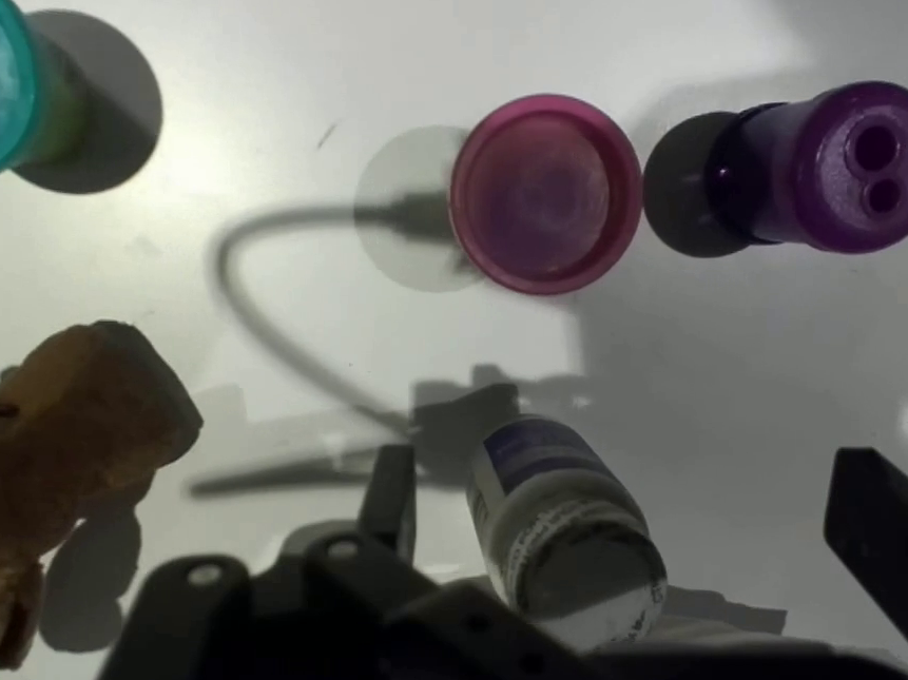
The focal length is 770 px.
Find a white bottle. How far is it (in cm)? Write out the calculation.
Pixel: (555, 521)
Opposite edges: (487, 571), (633, 498)
Span in pixels = sqrt((633 - 487)^2 + (571 - 498)^2) = 163 px
Physical span ≈ 4.4 cm
Depth = focal length * physical span / span in pixels = 770 * 4.4 / 163 = 20.8 cm
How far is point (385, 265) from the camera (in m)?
0.253
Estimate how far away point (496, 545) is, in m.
0.209
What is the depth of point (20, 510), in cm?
20.2
